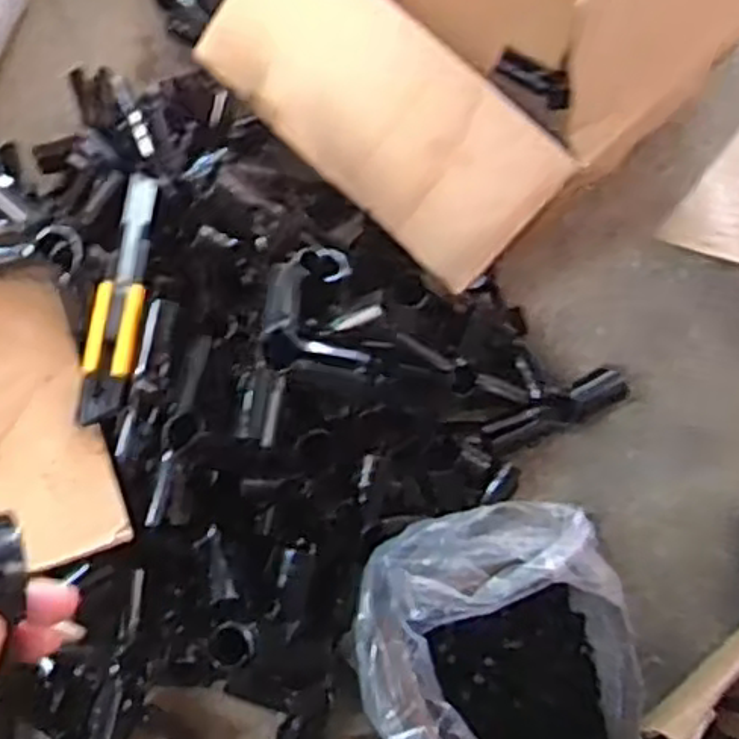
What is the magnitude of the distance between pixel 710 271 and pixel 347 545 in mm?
450

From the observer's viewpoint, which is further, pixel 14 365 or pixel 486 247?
pixel 486 247

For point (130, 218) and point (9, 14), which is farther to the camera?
point (9, 14)

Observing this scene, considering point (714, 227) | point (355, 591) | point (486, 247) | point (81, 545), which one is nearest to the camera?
point (81, 545)

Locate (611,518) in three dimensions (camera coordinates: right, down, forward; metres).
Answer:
(0.202, 0.128, 0.806)

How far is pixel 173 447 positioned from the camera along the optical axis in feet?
2.04

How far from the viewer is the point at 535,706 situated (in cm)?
69.6

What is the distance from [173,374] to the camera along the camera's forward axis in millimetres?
641

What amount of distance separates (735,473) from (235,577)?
1.476 feet

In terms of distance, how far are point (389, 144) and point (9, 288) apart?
1.075ft

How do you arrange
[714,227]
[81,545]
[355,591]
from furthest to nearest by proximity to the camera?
[714,227] > [355,591] > [81,545]

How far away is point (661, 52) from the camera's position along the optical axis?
0.75 m

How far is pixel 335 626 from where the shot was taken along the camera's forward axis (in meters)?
0.67

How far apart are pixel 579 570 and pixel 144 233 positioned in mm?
390

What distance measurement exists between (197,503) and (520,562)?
0.749ft

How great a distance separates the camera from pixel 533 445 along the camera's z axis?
79.5 cm

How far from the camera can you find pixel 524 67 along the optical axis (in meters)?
0.93

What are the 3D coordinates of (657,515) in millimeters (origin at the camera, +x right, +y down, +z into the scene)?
(239, 124, 803)

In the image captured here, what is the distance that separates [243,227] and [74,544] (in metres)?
0.25

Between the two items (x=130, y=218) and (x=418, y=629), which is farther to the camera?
(x=130, y=218)

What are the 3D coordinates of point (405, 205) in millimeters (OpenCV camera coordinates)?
(27, -134, 783)

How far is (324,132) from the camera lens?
79.0 centimetres

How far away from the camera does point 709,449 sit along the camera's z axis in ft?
2.70
